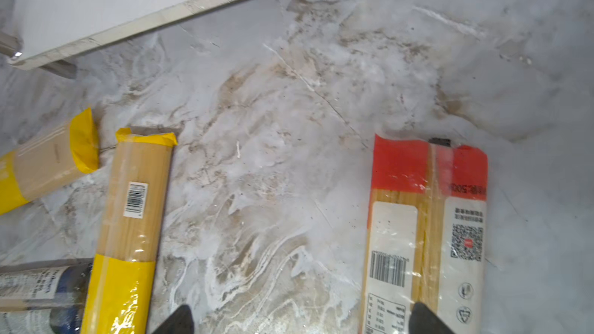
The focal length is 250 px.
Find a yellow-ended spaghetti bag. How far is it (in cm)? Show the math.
Position in the image: (60, 155)
Endpoints: (16, 148), (42, 195)
Apparent span = √((42 - 16)² + (195 - 148)²) = 54 px
True span ≈ 8.0 cm
Depth = focal length · true span / apparent span = 250 · 8.0 / 54 = 37.0 cm
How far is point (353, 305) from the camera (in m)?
0.225
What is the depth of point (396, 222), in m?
0.199
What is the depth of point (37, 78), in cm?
43.8
